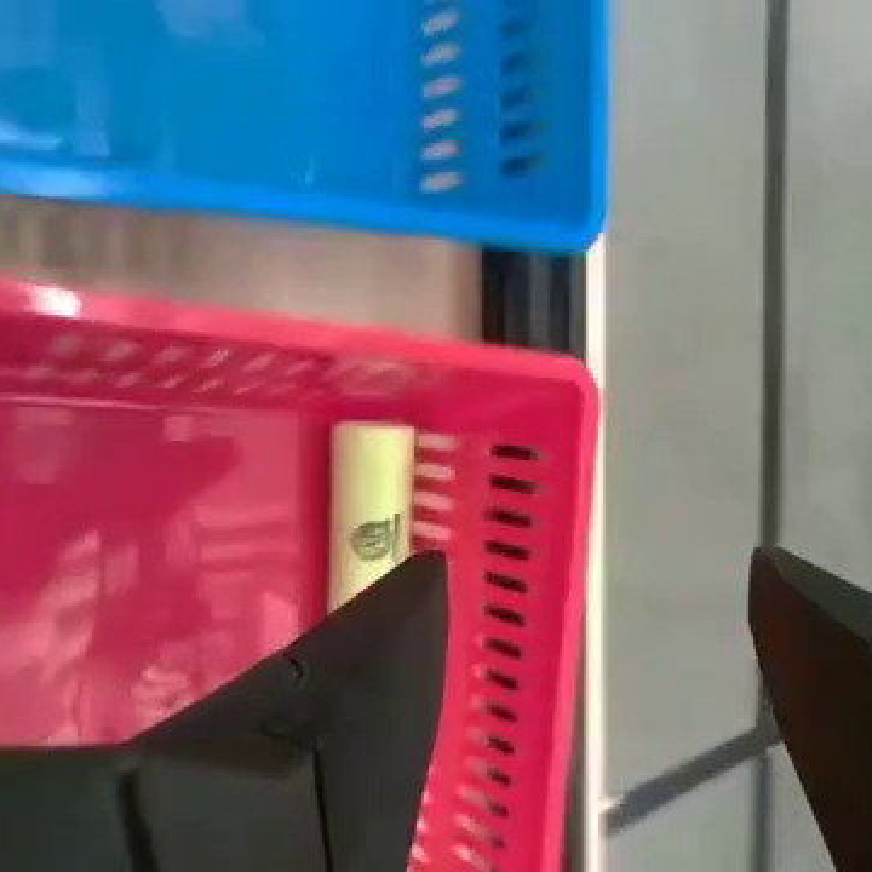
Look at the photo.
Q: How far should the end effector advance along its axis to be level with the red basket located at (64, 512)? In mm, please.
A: 37mm
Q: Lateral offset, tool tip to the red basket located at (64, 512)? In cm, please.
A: left 9.7cm
